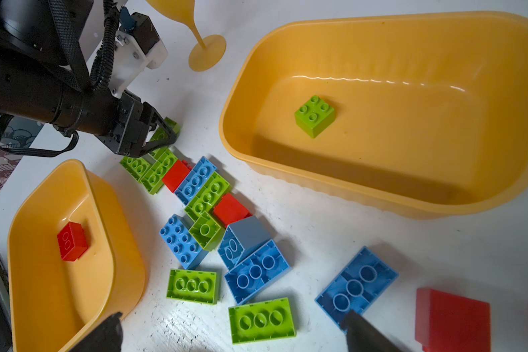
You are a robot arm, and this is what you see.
With zero at the image's left edge, would a horizontal ruler reading at the blue lego located at x=367, y=276 exceed one at the green lego located at x=261, y=321? Return JSON.
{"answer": "yes"}

Suppose a coordinate system puts the blue brick located at x=252, y=276 at a higher x than the blue lego located at x=367, y=276. Toward which image side, right or left, does x increase? Return JSON.
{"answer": "left"}

